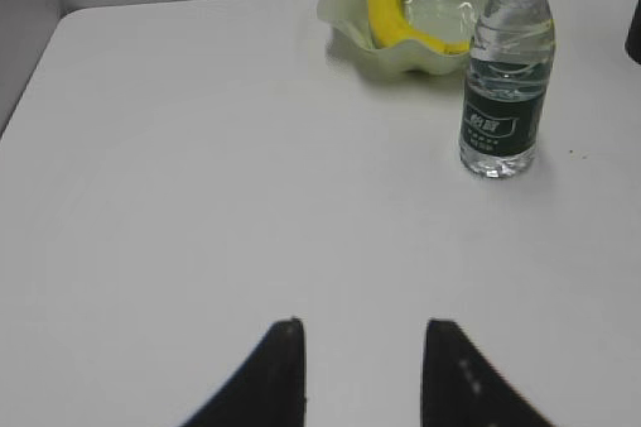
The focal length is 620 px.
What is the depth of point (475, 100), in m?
0.444
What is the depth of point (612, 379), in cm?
36.9
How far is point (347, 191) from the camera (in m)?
0.487
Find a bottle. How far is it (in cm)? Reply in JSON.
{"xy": [512, 51], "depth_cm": 40.4}
